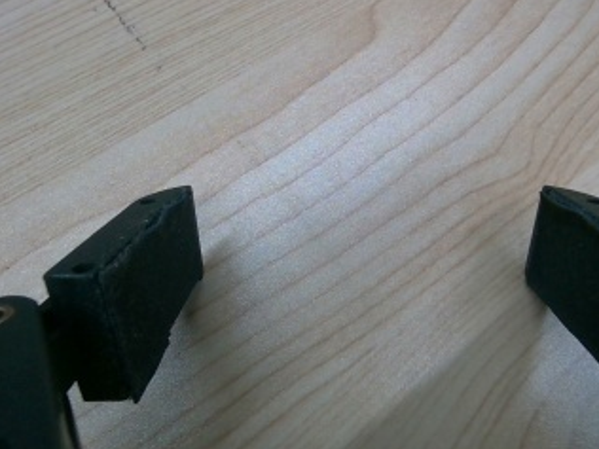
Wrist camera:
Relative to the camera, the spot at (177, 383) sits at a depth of 0.093 m.
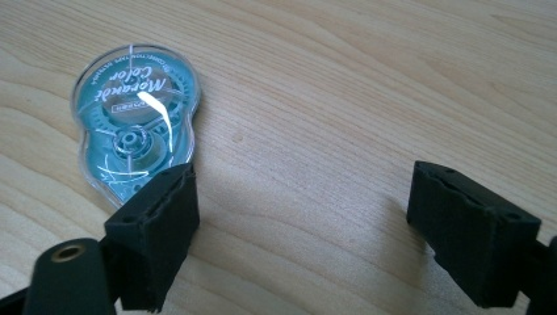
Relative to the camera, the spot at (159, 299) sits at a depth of 0.064 m.
